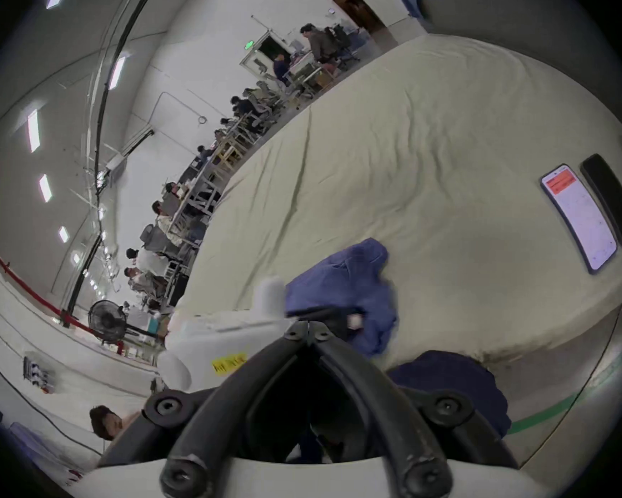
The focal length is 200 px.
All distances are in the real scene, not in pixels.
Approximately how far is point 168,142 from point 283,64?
7171 millimetres

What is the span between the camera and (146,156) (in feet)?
23.50

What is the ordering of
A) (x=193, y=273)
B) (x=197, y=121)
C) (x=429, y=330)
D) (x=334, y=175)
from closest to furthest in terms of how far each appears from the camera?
(x=429, y=330), (x=334, y=175), (x=193, y=273), (x=197, y=121)

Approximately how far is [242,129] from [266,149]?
14.734ft

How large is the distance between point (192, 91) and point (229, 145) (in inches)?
138.43

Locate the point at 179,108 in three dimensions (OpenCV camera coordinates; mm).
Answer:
(-5204, -5472, 5583)

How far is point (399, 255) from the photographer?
31.6 centimetres

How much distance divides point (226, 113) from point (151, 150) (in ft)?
14.94

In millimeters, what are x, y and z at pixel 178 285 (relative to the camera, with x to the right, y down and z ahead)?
(-1480, 423, 1941)

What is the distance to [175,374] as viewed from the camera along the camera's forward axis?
0.13 meters

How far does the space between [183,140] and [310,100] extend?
671.6 centimetres

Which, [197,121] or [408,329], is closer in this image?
[408,329]

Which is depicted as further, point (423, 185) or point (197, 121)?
point (197, 121)

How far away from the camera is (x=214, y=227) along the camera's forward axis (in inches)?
50.24

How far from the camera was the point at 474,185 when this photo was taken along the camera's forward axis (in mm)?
256

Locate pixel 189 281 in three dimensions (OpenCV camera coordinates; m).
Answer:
(-0.821, 0.225, 1.208)

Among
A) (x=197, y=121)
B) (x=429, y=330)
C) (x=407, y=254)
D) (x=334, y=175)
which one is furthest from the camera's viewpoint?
(x=197, y=121)

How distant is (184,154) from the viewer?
7.37 metres

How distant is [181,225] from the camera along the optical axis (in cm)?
256.9

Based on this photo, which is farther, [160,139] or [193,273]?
[160,139]

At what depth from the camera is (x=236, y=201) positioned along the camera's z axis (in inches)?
44.89

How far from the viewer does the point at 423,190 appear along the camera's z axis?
32.9 cm

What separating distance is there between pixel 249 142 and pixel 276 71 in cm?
235.8
